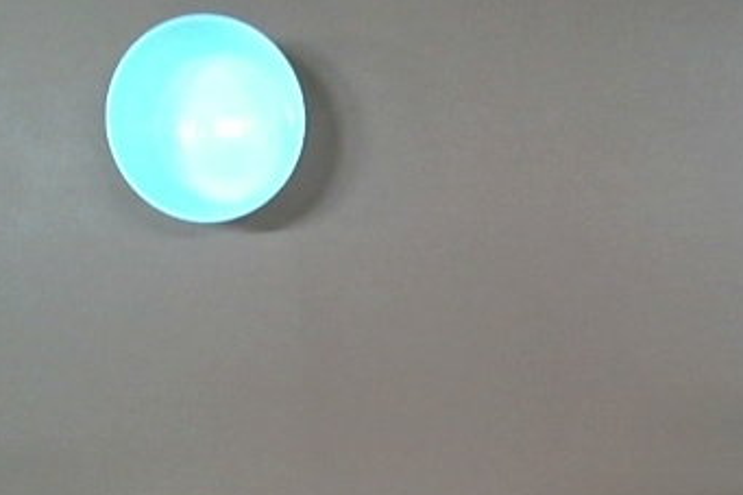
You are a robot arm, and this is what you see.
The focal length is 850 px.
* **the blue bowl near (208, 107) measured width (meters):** 0.117
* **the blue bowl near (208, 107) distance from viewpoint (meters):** 0.534
